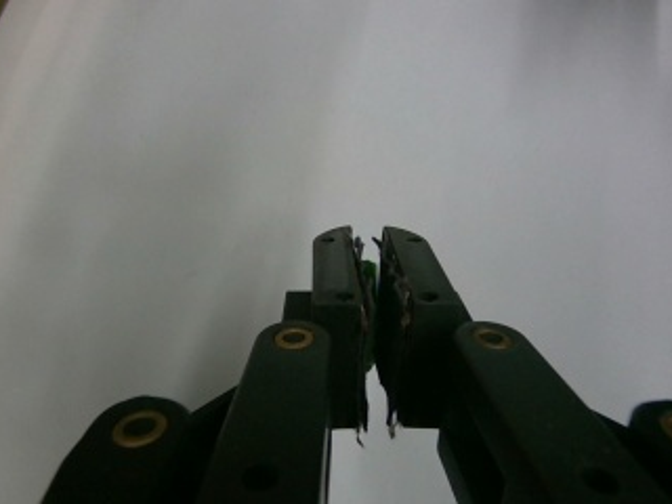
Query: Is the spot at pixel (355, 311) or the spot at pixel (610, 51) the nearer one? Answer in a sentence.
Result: When the spot at pixel (355, 311) and the spot at pixel (610, 51) are compared by distance to the camera, the closer is the spot at pixel (355, 311).
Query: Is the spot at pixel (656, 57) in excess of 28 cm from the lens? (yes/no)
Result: No.
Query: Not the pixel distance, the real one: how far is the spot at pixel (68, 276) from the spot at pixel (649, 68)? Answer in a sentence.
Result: The distance from the spot at pixel (68, 276) to the spot at pixel (649, 68) is 26.3 cm.
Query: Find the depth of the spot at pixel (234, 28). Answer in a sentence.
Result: The range from the camera to the spot at pixel (234, 28) is 19.1 cm.
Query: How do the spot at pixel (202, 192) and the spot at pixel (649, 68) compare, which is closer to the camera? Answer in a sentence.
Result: For the spot at pixel (202, 192) versus the spot at pixel (649, 68), closer to the camera is the spot at pixel (202, 192).
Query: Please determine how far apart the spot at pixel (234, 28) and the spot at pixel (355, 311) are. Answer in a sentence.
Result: The direct distance between the spot at pixel (234, 28) and the spot at pixel (355, 311) works out to 15.9 cm.
